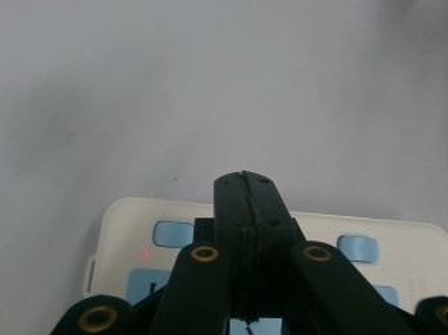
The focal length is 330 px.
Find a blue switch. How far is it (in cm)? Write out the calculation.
Location: (357, 245)
Edge pixels: (357, 236), (357, 261)
Apparent span = 261 − 236 = 25 px
Actual span ≈ 1.1 cm
Depth = focal length × actual span / apparent span = 330 × 1.1 / 25 = 14.5 cm
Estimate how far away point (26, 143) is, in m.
0.19
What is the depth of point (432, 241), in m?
0.16
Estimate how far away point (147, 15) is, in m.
0.23
